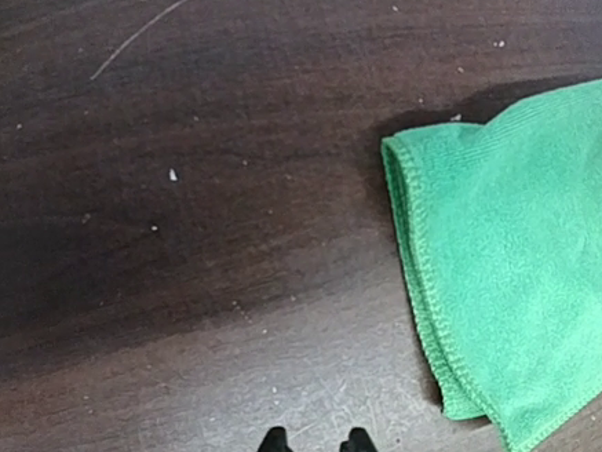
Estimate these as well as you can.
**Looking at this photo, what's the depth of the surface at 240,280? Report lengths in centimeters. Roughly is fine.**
Maybe 18 centimeters.

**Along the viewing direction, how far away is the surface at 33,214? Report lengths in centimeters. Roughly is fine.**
It's roughly 17 centimeters from the lens.

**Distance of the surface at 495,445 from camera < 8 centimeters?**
no

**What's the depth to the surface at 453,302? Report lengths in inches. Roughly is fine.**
Around 7 inches.

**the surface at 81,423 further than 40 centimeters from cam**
no

